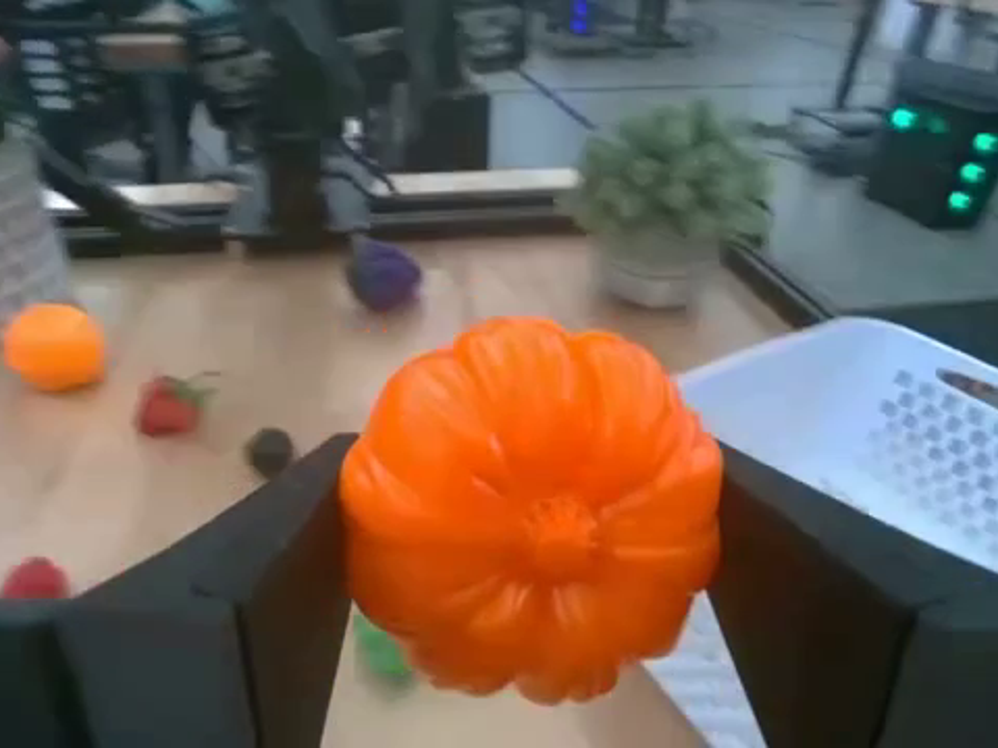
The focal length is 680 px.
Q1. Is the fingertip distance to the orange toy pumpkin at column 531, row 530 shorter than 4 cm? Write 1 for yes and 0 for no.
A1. 1

